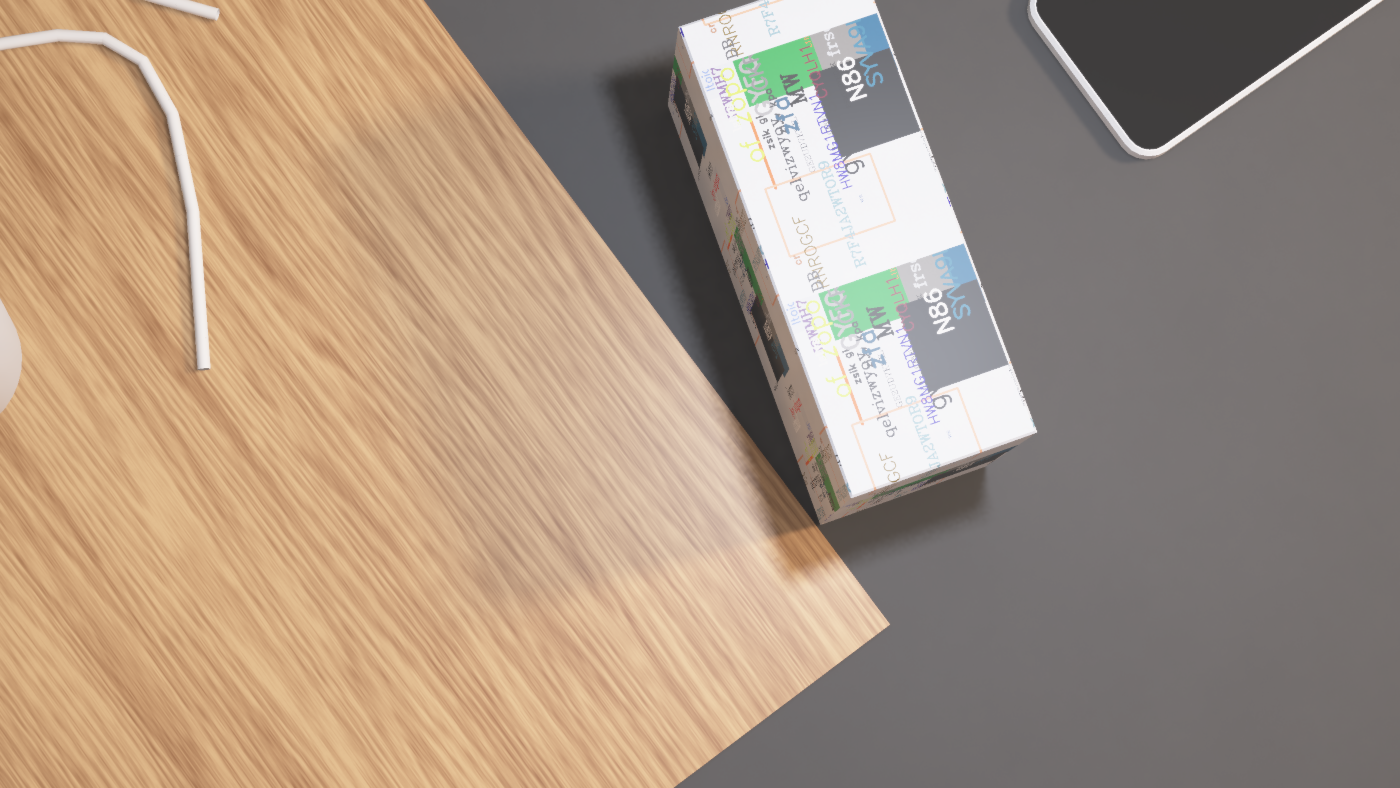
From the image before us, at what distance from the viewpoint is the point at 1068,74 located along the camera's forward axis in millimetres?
862

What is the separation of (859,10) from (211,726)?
0.333 meters

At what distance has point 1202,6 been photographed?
86.2 centimetres

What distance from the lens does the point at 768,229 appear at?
2.460 feet

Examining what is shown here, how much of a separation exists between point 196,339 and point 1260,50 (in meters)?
0.403

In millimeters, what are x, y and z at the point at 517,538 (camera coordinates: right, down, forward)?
(-65, 51, 827)

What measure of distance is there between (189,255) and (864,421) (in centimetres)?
25.9

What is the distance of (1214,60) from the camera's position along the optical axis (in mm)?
859

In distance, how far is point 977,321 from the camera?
0.749 meters

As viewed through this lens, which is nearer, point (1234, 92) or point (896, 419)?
point (896, 419)

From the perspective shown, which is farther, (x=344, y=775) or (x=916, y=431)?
(x=344, y=775)

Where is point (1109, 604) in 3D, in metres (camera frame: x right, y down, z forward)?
(0.147, 0.076, 0.836)

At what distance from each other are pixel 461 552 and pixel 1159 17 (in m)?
0.323

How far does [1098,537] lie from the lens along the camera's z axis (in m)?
0.839

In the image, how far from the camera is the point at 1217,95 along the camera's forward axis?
857mm

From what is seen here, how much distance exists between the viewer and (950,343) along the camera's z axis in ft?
2.452

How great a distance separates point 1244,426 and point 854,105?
0.203m

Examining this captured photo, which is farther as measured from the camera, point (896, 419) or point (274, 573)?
point (274, 573)

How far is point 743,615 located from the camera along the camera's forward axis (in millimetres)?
827

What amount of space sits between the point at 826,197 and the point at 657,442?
12.8cm

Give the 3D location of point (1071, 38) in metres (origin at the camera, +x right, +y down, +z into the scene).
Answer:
(0.137, -0.131, 0.857)
